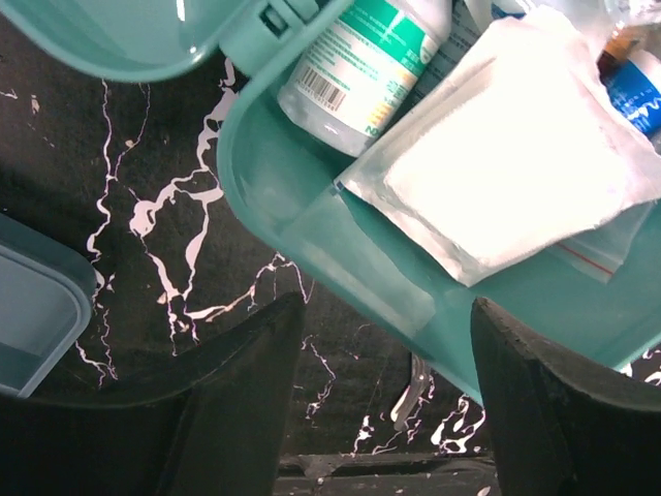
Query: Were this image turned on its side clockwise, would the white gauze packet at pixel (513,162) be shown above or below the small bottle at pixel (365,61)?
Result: Below.
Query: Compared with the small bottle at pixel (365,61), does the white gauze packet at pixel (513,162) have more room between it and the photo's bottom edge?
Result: No.
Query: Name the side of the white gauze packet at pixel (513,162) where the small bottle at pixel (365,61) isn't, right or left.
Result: Right.
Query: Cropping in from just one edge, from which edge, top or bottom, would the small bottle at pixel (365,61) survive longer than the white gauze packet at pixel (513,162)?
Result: Bottom.
